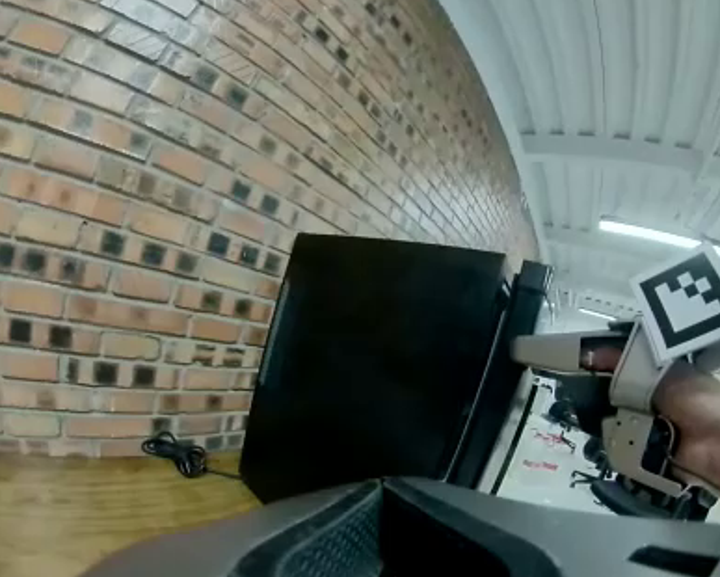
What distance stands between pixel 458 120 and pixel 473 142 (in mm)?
188

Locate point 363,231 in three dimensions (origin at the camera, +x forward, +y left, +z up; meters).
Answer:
(0.896, -0.011, 0.180)

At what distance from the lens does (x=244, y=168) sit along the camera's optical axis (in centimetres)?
59.4

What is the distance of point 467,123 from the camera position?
1258mm

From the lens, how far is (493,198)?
165.3 centimetres

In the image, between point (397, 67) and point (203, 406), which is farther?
point (397, 67)

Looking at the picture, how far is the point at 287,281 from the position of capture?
0.476m

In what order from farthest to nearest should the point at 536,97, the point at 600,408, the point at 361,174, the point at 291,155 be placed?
the point at 536,97 → the point at 361,174 → the point at 291,155 → the point at 600,408

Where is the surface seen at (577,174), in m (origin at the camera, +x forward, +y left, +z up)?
(2.194, -2.010, 1.147)

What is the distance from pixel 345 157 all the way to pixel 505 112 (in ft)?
4.777

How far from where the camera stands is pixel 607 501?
103.3cm

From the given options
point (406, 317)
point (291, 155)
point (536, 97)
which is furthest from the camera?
point (536, 97)

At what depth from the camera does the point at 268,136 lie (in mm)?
617

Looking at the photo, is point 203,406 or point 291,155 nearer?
point 203,406

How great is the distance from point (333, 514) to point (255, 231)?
2.128 feet

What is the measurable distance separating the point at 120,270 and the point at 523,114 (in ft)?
8.532

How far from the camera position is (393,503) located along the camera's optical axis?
8.4 centimetres

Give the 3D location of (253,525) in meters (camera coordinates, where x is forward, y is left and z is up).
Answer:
(0.063, 0.033, -0.068)

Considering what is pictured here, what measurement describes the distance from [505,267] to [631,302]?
5.214m

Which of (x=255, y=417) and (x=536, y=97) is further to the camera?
(x=536, y=97)

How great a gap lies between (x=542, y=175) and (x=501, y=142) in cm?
128.0

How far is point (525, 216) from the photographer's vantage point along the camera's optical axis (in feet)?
7.566

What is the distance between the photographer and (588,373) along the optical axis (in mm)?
171
